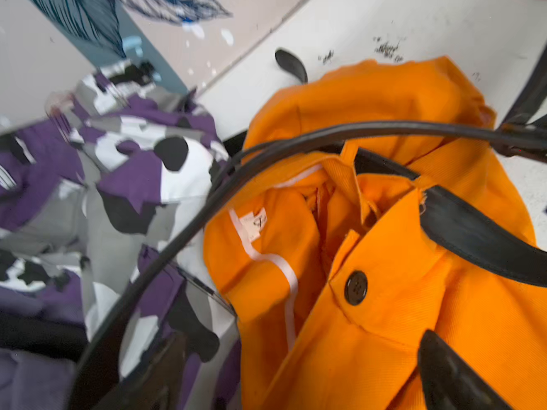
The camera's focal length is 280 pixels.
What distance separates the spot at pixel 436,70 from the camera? 0.198 meters
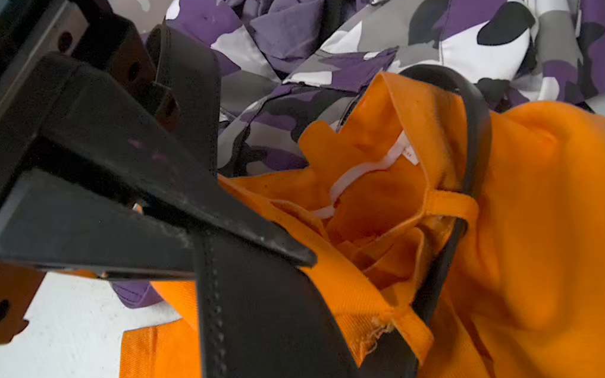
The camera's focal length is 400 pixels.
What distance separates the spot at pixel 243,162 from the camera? 0.342 meters
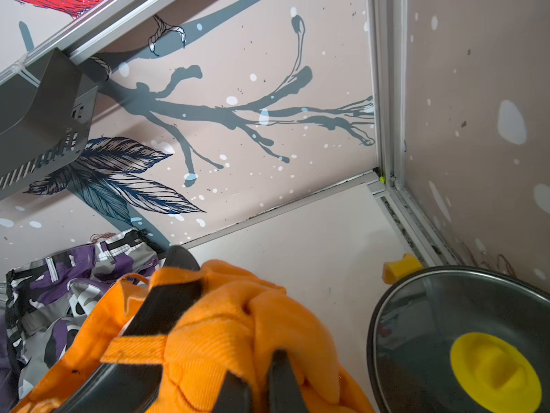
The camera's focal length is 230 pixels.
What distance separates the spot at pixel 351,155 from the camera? 0.509 meters
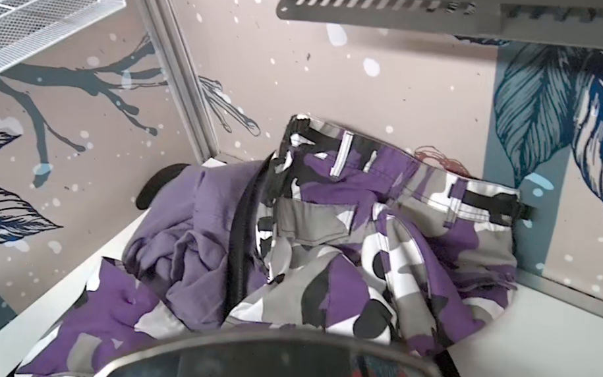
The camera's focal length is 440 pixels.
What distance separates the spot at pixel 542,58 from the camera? 0.463 meters
